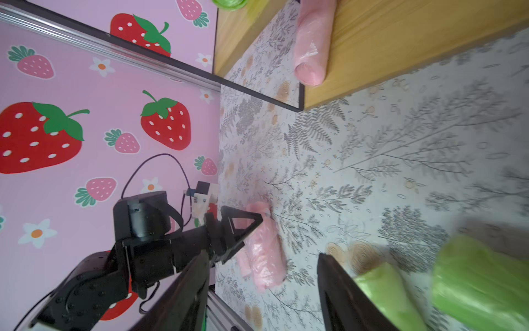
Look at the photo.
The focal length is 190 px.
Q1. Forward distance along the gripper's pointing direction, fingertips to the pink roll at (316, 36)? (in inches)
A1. 9.5 in

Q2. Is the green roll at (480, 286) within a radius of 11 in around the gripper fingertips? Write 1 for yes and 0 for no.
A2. 1

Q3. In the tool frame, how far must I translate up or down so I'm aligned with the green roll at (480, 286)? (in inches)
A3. down 1.4 in

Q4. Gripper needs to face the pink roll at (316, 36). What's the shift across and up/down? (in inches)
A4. right 3.0 in, up 4.7 in

